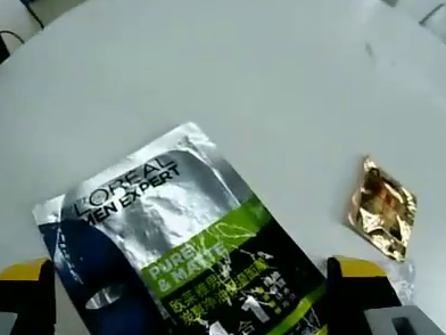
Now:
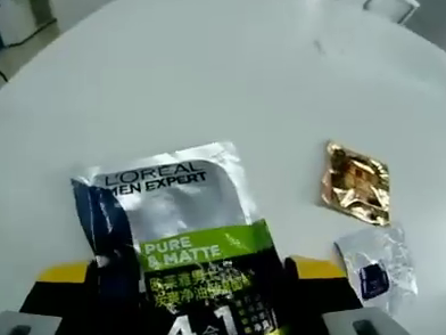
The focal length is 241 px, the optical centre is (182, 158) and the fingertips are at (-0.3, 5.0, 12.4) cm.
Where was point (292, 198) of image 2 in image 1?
[319, 214]
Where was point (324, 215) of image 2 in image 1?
[347, 237]
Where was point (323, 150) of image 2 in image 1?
[359, 166]
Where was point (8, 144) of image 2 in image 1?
[27, 96]
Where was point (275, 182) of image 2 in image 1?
[304, 190]
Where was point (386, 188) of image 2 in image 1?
[410, 222]
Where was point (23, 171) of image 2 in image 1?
[36, 126]
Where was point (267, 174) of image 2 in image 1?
[297, 179]
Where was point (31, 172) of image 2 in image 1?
[44, 128]
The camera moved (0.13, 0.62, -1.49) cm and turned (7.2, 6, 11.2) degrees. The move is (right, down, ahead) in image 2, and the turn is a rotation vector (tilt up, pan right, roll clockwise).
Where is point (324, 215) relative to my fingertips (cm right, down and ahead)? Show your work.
Same point in image 1: (347, 237)
Lens distortion: significant, but it mostly cancels in the depth
Corrected for the turn = (347, 237) rotated by (-7.2, -6, -11.2) degrees = (332, 234)
Disparity in y = 234 - 215 = 19 px
Pixels from centre = 234 - 158 = 76 px
Depth = (focal length × move down - pixels from centre × move ahead) / disparity = (241 × 0.62 - 76 × (-1.49)) / 19 = (149.42 - (-113.24)) / 19 = 262.66 / 19 = 13.8 cm
Right of the camera ≈ 9.5 cm
Down from the camera ≈ 3.8 cm
Offset = (right, down, depth) - fingertips = (9.5, 3.8, 13.8) - (-0.3, 5.0, 12.4) = (9.8, -1.2, 1.4) cm
Would closing now pinch that exact spot? no
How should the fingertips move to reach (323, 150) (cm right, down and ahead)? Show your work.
Same point in image 1: (359, 166)
Lens distortion: too large to triangulate
Estimated depth ≈ 16.7 cm
Right of the camera ≈ 11.1 cm
Down from the camera ≈ -0.6 cm
Offset = (right, down, depth) - fingertips = (11.1, -0.6, 16.7) - (-0.3, 5.0, 12.4) = (11.4, -5.6, 4.3) cm
Would closing now pinch that exact spot? no
